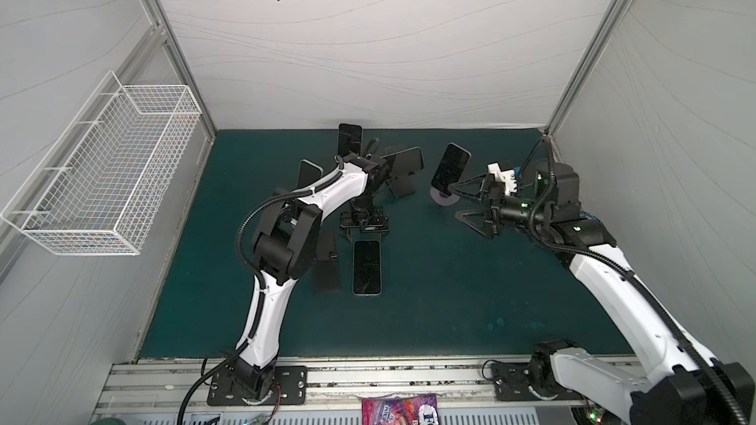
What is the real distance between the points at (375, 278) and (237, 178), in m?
0.543
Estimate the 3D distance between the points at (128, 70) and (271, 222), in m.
0.544
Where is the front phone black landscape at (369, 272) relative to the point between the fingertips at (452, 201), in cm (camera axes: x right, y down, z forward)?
-17.4, 19.5, 15.4
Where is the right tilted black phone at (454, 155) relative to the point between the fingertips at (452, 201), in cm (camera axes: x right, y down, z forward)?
5.9, -10.2, 23.1
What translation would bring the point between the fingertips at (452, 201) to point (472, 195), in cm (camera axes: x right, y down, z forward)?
1.7, -2.0, -8.3
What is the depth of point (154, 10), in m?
0.906
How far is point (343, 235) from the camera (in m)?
0.876
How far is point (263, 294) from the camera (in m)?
0.595
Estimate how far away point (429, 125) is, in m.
1.239
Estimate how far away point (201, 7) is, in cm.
92.8
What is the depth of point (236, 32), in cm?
98.7
